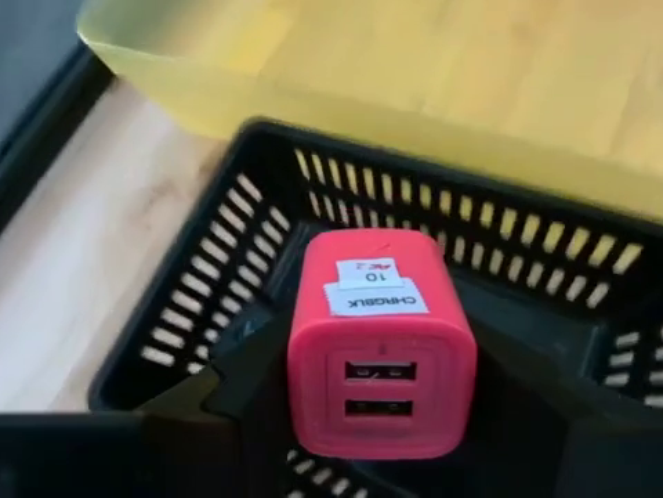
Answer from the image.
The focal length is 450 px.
**Check whether the width of the red USB charger block at column 381, row 343 is under 7 centimetres.**
Yes

**What distance separates the black slotted basket at column 609, row 288 from the camera?**
14.1 centimetres

**How far does the black slotted basket at column 609, row 288 sit from the red USB charger block at column 381, row 343?**
10.2 centimetres

**Quick question, how long is the red USB charger block at column 381, row 343?**
5.0 centimetres

**Quick one: depth of the red USB charger block at column 381, row 343?**
7.7 centimetres

